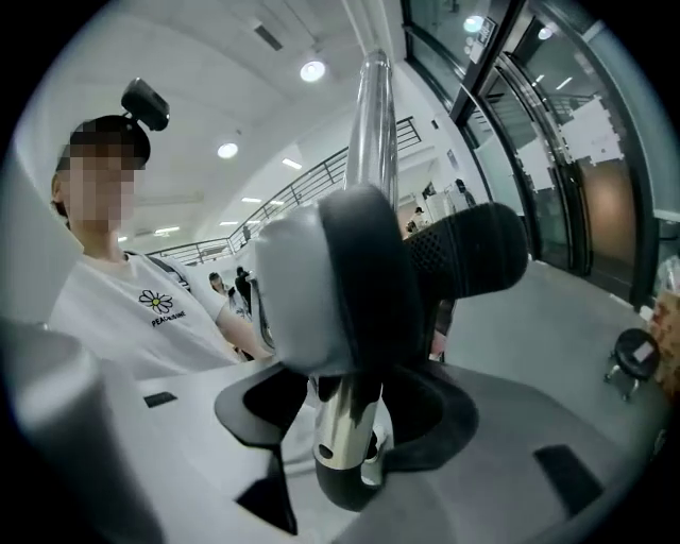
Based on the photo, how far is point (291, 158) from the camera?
4.61 m

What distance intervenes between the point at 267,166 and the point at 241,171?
0.98m

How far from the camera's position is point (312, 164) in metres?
4.22

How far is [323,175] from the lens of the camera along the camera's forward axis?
418.5cm

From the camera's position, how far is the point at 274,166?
474.9 centimetres

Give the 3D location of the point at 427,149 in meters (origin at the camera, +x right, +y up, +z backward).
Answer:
(1.994, 3.041, -3.028)

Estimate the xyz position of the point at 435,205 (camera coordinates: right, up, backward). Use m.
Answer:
(2.426, 1.881, -3.794)

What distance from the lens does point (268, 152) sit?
4242 mm

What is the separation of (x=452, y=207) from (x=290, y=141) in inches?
197.01

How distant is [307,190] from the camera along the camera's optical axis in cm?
446.7

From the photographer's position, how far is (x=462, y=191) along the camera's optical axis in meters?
2.34

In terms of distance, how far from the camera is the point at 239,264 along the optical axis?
604.2 cm

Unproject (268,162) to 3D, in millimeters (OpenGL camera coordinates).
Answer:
(-2617, 3896, -4542)

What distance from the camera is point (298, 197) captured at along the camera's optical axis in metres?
4.61

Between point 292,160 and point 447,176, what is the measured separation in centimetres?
478.2
